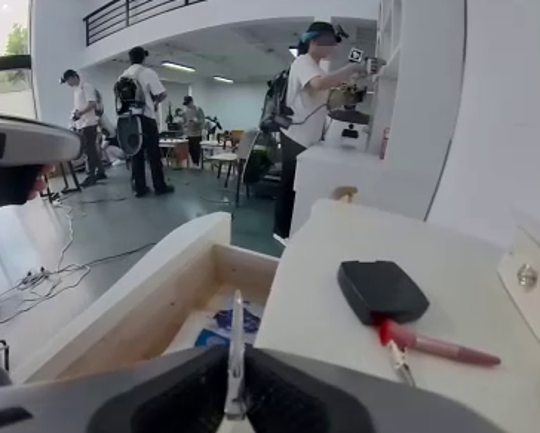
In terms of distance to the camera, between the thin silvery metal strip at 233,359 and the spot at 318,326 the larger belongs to the spot at 318,326.
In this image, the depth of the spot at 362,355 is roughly 0.138 meters.
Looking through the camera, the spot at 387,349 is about 0.140 meters away.
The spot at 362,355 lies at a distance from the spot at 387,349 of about 0.021 meters.
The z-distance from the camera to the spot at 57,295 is 0.927 meters.
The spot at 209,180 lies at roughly 3.202 meters from the camera.
